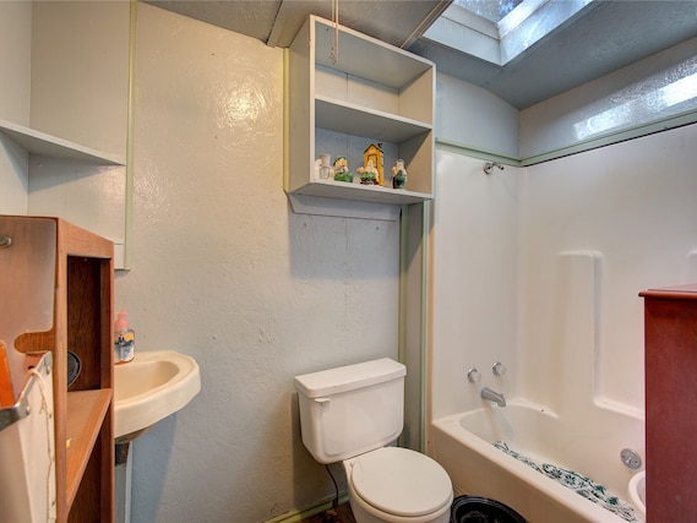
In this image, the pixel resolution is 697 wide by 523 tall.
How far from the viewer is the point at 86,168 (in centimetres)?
116

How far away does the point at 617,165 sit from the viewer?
1570 millimetres

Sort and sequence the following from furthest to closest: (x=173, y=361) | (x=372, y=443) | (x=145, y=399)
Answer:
(x=372, y=443) > (x=173, y=361) > (x=145, y=399)

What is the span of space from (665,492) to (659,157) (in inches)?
56.1

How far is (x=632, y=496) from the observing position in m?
1.20

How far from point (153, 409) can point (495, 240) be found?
1.79m

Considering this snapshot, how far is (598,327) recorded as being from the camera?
1.64m

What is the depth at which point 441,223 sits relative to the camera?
5.58 feet

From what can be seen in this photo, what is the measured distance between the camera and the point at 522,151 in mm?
2020

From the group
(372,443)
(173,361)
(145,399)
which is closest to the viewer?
(145,399)

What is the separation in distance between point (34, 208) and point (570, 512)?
2028mm

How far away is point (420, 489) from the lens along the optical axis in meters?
1.19

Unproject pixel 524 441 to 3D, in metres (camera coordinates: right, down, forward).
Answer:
(1.03, 1.04, 1.85)

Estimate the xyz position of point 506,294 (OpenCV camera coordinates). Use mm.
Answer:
(962, 200, 1938)

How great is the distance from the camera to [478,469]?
140 centimetres

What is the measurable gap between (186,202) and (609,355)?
6.89 ft

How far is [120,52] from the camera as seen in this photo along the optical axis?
1198 mm

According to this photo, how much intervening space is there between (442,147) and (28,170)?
1669 mm

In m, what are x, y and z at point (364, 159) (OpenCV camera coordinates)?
(0.08, -0.49, 1.58)

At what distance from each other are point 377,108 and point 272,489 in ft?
6.19

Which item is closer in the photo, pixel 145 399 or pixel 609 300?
pixel 145 399

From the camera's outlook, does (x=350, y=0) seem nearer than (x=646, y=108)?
Yes

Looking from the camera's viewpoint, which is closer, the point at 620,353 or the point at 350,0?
the point at 350,0
